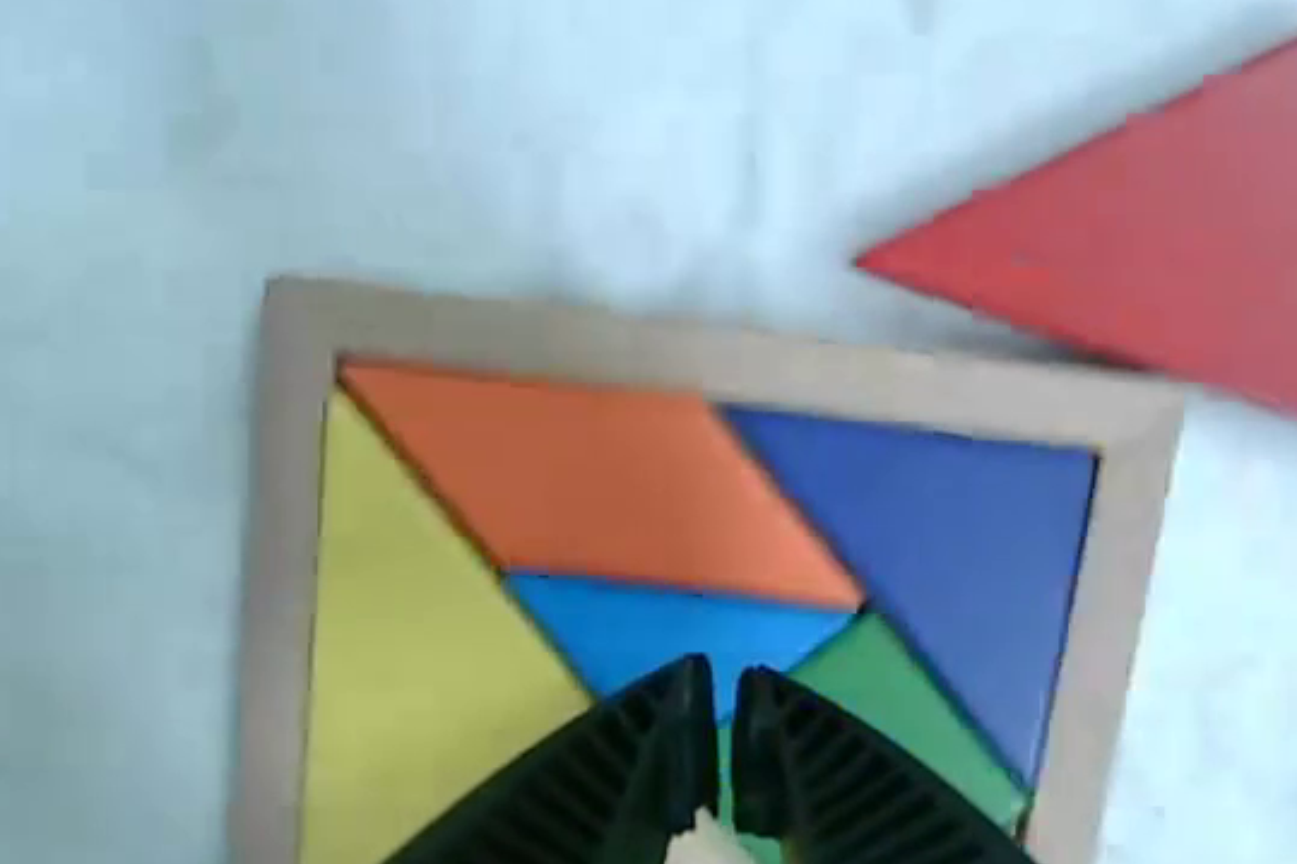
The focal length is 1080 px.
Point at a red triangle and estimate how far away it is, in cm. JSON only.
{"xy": [1223, 249], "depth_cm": 14.3}
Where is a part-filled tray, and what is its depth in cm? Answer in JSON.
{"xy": [280, 682], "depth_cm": 15.7}
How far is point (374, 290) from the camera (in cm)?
14.4
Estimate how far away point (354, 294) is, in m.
0.14
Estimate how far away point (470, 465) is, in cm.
14.6
